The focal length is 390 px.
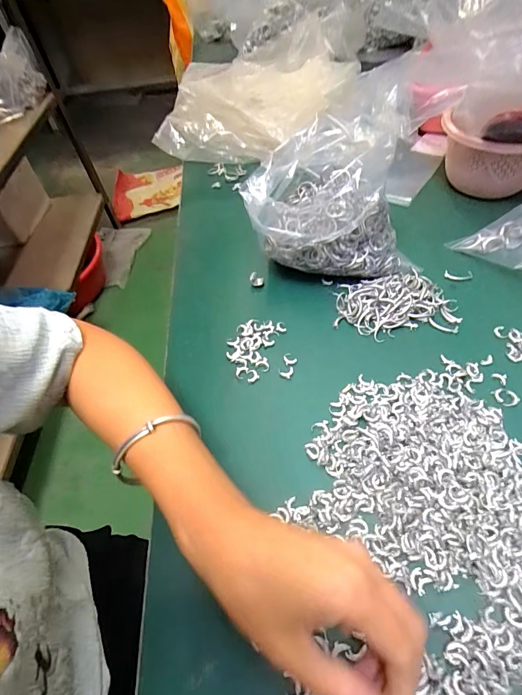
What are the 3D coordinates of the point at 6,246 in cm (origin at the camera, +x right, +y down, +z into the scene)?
(-96.7, -38.3, 148.9)

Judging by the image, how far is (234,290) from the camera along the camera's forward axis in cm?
48.3

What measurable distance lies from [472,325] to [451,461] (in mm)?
158

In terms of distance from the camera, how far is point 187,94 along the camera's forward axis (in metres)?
0.654

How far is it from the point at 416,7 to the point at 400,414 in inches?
25.27

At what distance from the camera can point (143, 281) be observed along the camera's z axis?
1.570 m

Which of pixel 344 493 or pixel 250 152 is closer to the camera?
pixel 344 493

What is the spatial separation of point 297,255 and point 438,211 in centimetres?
25.5

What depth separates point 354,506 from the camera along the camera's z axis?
302 mm

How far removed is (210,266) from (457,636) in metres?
0.435

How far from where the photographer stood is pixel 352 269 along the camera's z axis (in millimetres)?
433

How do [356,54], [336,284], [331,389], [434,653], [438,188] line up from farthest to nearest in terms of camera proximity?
[356,54]
[438,188]
[336,284]
[331,389]
[434,653]

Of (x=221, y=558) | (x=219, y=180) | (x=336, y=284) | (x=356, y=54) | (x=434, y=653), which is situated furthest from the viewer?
(x=356, y=54)

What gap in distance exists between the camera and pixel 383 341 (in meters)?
0.403

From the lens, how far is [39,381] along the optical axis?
0.890 ft

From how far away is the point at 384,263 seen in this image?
17.42 inches

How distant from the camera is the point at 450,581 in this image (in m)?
0.268

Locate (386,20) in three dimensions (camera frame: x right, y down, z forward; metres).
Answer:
(0.213, -0.556, 0.666)

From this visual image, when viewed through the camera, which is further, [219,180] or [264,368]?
[219,180]

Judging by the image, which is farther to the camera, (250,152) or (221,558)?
(250,152)

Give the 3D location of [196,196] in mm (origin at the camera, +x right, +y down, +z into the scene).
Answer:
(-97, -227, 588)

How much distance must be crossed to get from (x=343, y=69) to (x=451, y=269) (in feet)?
1.563

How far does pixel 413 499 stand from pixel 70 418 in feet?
3.635
